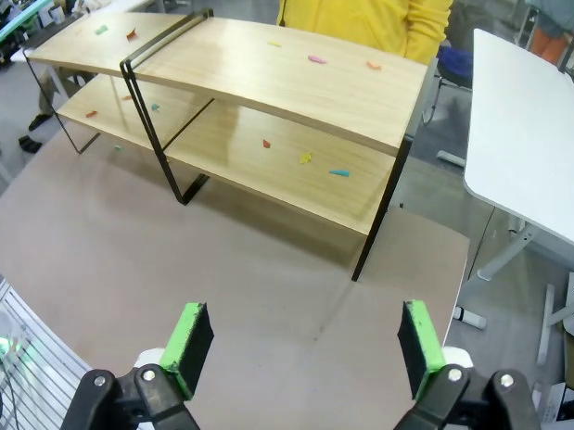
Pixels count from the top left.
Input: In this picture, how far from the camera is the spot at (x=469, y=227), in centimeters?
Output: I'd say 143.5 centimeters.
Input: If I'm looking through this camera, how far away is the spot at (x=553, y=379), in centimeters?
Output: The depth is 100.5 centimeters.
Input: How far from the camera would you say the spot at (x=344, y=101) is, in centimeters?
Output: Its depth is about 39.0 centimeters.
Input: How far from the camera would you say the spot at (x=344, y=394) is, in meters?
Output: The spot at (x=344, y=394) sits about 0.486 meters away.
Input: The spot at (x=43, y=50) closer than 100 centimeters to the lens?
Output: Yes.
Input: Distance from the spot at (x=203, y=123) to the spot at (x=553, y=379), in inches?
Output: 64.7 inches
